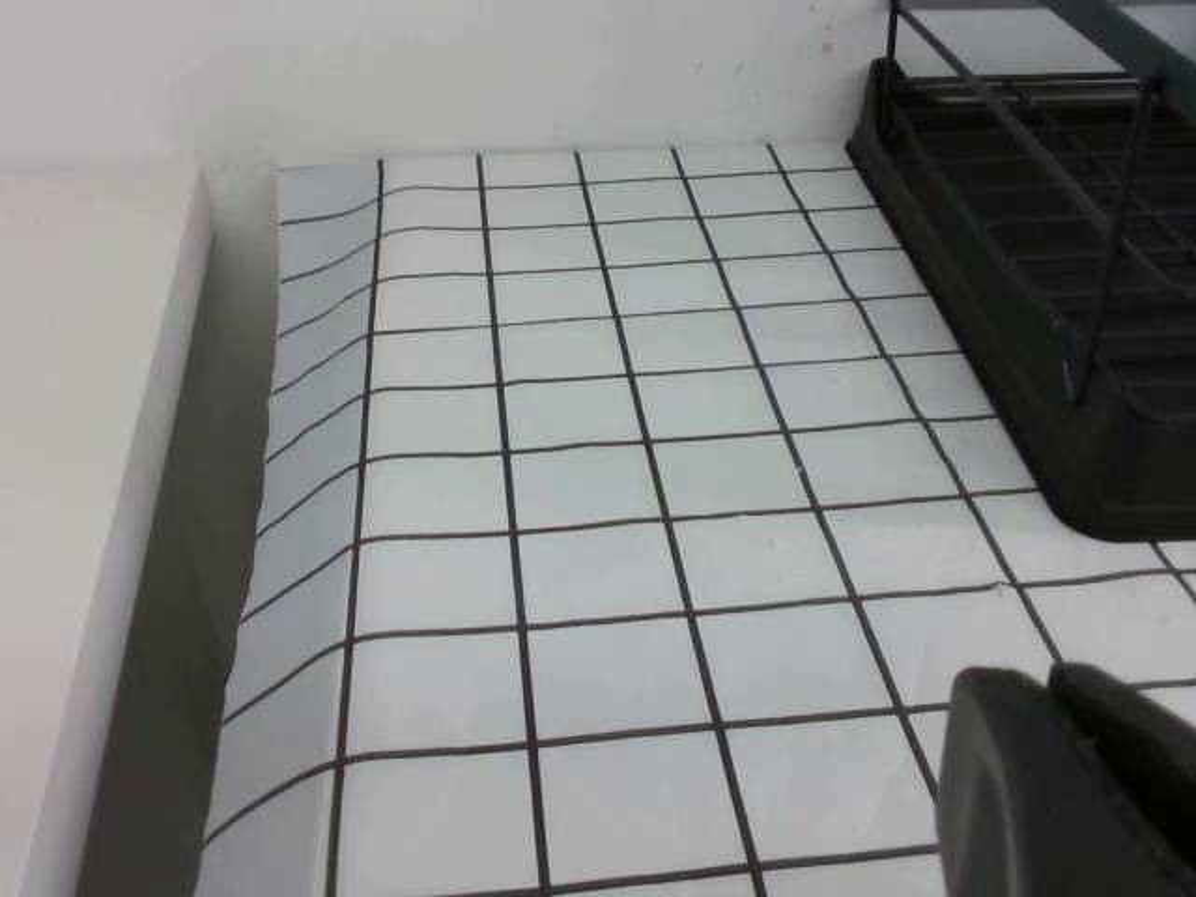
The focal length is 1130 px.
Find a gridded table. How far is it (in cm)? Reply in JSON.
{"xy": [598, 486], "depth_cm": 40.3}
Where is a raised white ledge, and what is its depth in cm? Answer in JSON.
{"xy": [94, 469], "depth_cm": 41.0}
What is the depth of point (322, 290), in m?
0.514
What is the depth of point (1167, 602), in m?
0.357
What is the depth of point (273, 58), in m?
0.578
